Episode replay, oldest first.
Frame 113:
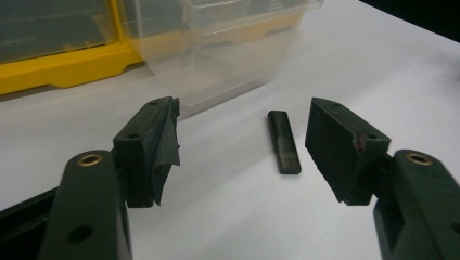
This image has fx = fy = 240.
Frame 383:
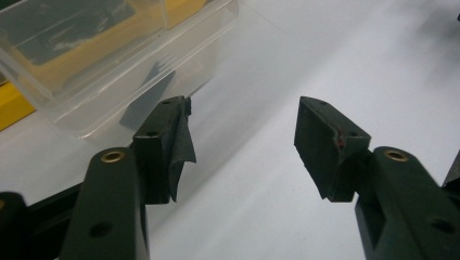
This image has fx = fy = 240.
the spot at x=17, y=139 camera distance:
0.19 meters
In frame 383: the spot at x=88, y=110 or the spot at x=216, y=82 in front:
the spot at x=88, y=110
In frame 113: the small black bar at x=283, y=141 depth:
0.19 meters
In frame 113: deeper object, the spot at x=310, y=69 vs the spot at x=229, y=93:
the spot at x=310, y=69
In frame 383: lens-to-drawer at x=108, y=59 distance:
0.23 meters
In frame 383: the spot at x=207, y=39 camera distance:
0.14 meters
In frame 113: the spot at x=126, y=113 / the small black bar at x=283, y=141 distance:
0.13 meters
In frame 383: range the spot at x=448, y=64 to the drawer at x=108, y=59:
0.38 meters
